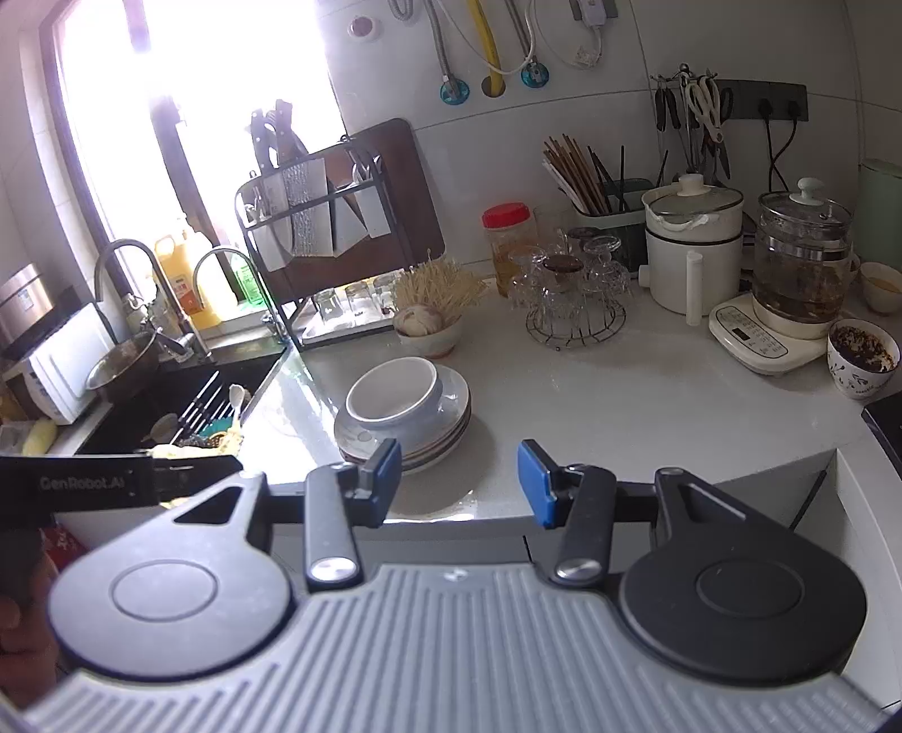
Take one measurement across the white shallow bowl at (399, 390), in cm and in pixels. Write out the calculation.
True span ~ 12.1 cm
Opposite edges: (347, 412), (437, 375)
Span in the image = sqrt((437 - 347)**2 + (412 - 375)**2) = 97 px
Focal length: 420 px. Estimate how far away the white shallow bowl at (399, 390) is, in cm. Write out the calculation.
Distance from the camera = focal length * true span / span in the image = 420 * 12.1 / 97 = 52.4 cm
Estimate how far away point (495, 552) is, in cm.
47.6
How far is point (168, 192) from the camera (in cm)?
98.8
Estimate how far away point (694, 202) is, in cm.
53.0
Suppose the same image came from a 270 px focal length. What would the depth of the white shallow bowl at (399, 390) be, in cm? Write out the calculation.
Distance from the camera = focal length * true span / span in the image = 270 * 12.1 / 97 = 33.7 cm
